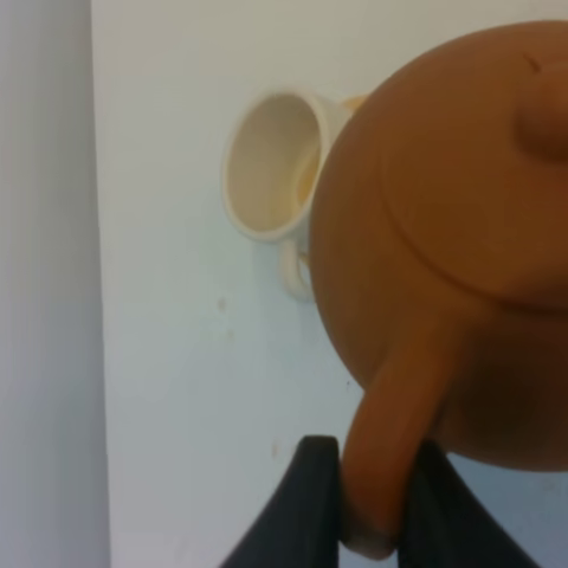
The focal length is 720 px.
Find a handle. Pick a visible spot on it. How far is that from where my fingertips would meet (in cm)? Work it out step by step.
Where the fingertips would meet: at (376, 464), depth ≈ 12.4 cm
Handle: at (294, 281), depth ≈ 24.3 cm
Forward = object depth − fingertip depth = 24.3 − 12.4 = 11.9 cm
Right of the fingertips ≈ -2.5 cm
Down from the fingertips ≈ -3.3 cm
Straight-line distance = √(forward² + right² + down²) = √(11.9² + (-2.5)² + (-3.3)²) = 12.6 cm
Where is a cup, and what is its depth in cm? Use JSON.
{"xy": [285, 135], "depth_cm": 26.8}
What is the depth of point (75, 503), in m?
0.392
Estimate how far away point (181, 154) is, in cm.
35.0
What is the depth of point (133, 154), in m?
0.378
